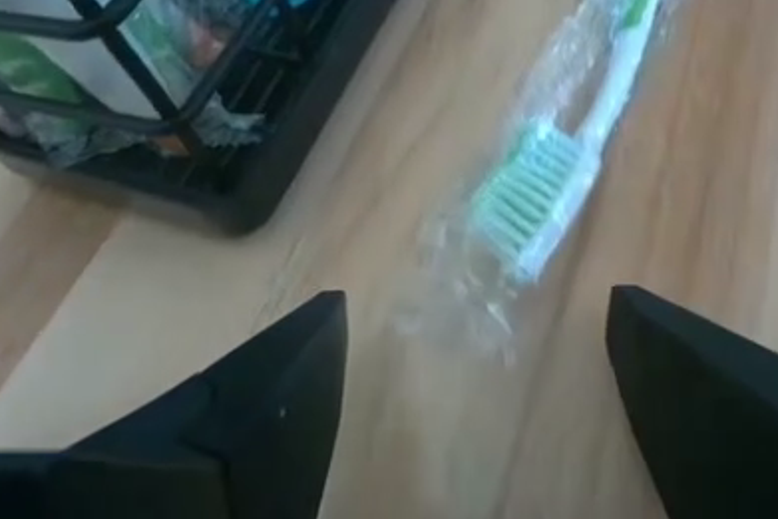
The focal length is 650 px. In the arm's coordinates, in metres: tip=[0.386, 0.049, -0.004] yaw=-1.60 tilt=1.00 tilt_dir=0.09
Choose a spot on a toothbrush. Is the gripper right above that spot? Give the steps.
Toothbrush: at (528, 203)
Going straight down, the gripper lands at: (492, 321)
Gap right in the image: about 0.009 m
Gap up in the image: about 0.016 m
Image right, in the arm's axes = (cos(yaw), sin(yaw)) = (cos(-1.60), sin(-1.60)) = (-0.029, -1.000)
Image up, in the arm's axes = (-sin(yaw), cos(yaw)) = (1.000, -0.029)
Move = gap right * image right + gap up * image up = 0.009 * (-0.029, -1.000) + 0.016 * (1.000, -0.029) = (0.016, -0.009) m
New position = tip + move = (0.386, 0.049) + (0.016, -0.009) = (0.402, 0.040) m
Length of the move = sqrt(0.016^2 + (-0.009)^2) = 0.018 m
Lined up (within 0.02 m)? 0.018 < 0.02, so yes
